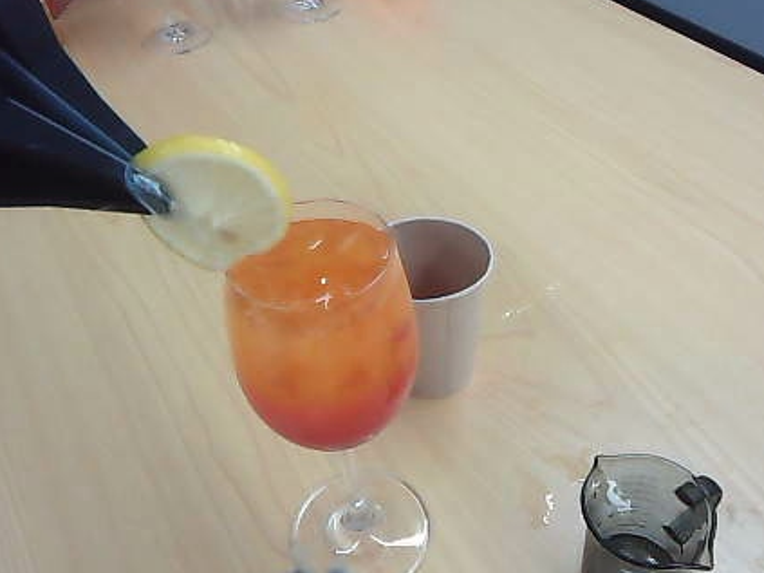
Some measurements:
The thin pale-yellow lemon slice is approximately 48 millimetres in width.
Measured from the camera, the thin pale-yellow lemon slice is 273 millimetres away.
